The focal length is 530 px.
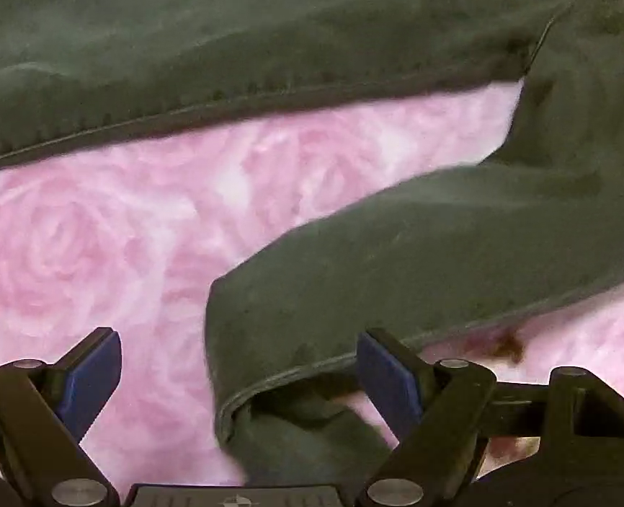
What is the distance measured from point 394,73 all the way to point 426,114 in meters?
0.032

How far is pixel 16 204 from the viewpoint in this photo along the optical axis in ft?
0.851

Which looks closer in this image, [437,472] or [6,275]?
[437,472]

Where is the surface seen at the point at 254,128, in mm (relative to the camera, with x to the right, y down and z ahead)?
(-32, -71, 297)

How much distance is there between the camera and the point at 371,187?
12.04 inches

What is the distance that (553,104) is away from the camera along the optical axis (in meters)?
0.307

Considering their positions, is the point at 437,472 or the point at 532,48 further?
the point at 532,48

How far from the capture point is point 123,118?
279 mm

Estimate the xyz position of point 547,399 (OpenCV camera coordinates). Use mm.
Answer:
(42, 25, 84)

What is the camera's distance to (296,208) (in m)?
0.294

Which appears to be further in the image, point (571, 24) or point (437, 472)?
point (571, 24)

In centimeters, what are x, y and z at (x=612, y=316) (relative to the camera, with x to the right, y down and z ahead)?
(21.7, 4.7, 33.6)

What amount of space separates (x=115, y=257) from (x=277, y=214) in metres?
0.091

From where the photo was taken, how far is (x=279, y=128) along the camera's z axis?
300 mm

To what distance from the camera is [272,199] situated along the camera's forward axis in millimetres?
291

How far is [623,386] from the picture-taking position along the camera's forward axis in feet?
1.077

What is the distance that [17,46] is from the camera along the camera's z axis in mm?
271

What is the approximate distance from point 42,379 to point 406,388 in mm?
69

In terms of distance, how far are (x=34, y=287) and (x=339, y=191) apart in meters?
0.177

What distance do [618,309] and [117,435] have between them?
1.108ft

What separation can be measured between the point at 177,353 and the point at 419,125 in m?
0.196
